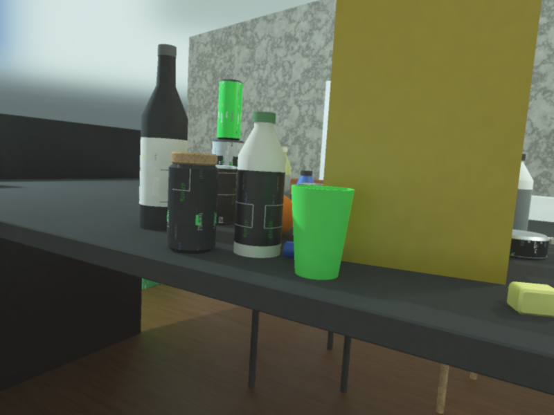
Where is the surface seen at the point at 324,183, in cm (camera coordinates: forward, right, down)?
(53.6, 6.2, -3.1)

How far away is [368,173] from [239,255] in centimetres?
19.5

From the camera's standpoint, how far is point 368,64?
503 millimetres

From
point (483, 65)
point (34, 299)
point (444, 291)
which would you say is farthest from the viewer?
point (34, 299)

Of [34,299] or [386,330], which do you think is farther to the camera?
[34,299]

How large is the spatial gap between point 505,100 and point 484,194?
105mm

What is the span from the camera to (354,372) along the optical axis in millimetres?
1845

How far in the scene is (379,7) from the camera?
19.40 inches

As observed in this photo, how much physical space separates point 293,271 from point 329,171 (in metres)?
0.145

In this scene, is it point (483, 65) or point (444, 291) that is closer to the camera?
point (444, 291)

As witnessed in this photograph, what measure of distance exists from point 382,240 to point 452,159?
5.00 inches

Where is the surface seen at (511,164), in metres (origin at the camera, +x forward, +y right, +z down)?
(0.456, 0.262, -0.048)

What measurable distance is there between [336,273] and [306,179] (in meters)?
0.587

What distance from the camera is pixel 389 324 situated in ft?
1.146

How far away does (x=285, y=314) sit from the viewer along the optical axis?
15.83 inches

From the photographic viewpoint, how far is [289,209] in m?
0.659

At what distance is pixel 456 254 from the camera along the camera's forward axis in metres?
0.484

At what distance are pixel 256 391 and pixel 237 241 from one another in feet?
4.315

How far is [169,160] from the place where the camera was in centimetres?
65.9

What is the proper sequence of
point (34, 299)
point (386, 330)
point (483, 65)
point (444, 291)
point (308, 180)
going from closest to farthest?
point (386, 330), point (444, 291), point (483, 65), point (308, 180), point (34, 299)

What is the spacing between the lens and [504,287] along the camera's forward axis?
0.457 m

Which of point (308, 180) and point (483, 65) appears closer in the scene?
point (483, 65)

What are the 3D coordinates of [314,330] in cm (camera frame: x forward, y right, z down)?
(228.5, 21.1, 68.8)
